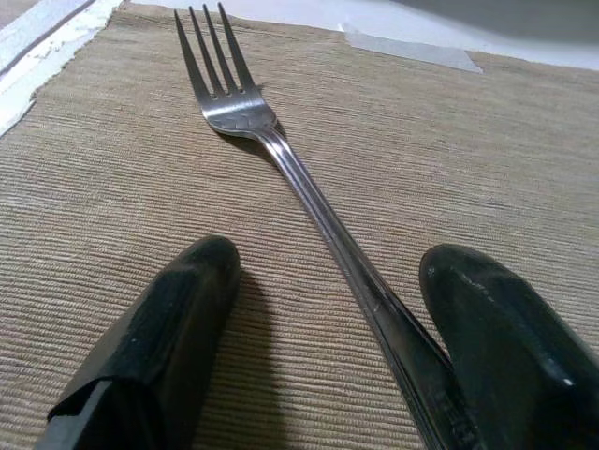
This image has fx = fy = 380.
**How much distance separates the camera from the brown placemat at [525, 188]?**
0.132 meters

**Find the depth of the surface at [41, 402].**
0.079 meters

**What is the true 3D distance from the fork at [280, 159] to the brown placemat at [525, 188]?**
0.086 meters

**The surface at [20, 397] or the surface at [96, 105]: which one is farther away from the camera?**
The surface at [96, 105]

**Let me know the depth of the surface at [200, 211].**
0.114 meters

